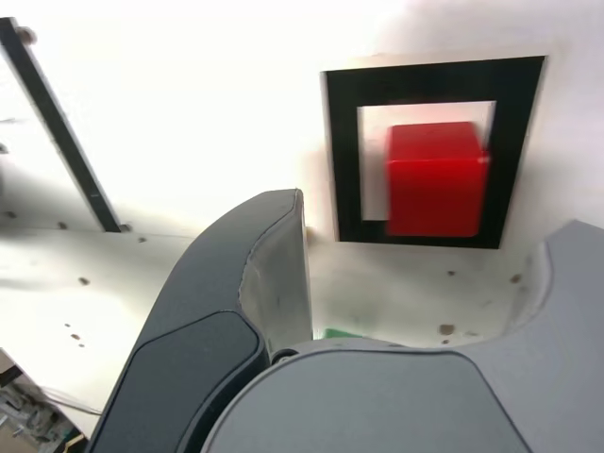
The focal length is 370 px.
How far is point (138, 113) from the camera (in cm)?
22.1
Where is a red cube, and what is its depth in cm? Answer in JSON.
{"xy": [437, 164], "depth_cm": 15.4}
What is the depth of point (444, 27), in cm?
15.7
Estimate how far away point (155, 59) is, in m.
0.20
